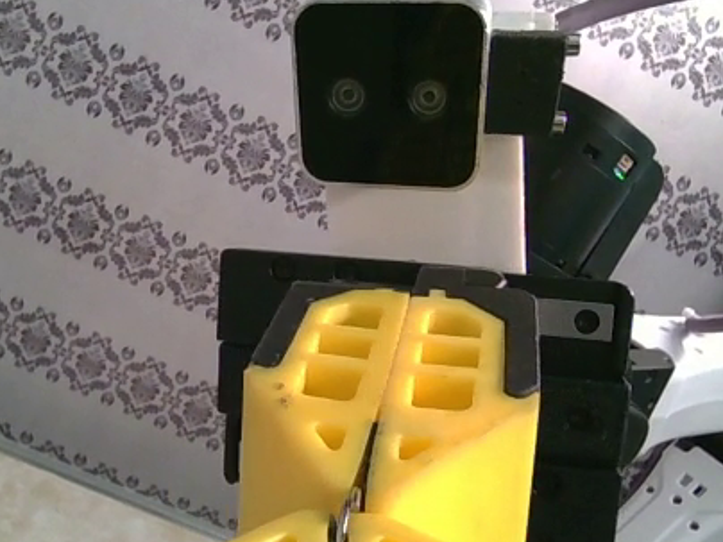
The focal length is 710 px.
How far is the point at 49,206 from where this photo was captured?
66.2cm

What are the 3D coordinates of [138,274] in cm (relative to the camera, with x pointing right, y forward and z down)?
(-22.0, 68.5, 0.4)

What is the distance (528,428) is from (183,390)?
64.7 cm

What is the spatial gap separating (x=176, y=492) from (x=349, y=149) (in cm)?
66.4

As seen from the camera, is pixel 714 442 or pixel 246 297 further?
pixel 714 442

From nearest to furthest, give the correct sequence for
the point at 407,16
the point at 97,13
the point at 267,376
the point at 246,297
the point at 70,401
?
the point at 267,376 < the point at 407,16 < the point at 246,297 < the point at 97,13 < the point at 70,401

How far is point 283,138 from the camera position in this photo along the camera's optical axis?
66.2 centimetres

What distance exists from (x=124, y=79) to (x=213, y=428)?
35.7cm

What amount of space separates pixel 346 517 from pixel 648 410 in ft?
0.82

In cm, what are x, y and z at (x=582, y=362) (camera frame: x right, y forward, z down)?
(5.5, 17.7, 2.3)

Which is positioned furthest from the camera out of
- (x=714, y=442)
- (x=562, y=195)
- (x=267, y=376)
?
(x=714, y=442)

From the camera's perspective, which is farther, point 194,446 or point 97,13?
point 194,446

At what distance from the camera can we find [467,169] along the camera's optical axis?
167mm

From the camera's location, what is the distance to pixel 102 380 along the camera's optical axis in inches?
27.89

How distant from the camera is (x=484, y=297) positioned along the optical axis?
14.8cm

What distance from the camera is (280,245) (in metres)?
0.69

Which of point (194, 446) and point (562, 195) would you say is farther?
point (194, 446)

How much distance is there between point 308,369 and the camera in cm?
12.4

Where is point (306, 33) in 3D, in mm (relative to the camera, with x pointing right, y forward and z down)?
(-12, 156, -52)

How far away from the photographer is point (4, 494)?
576 mm

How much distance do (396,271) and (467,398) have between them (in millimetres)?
59

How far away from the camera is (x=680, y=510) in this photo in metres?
0.44

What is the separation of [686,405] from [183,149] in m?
0.48
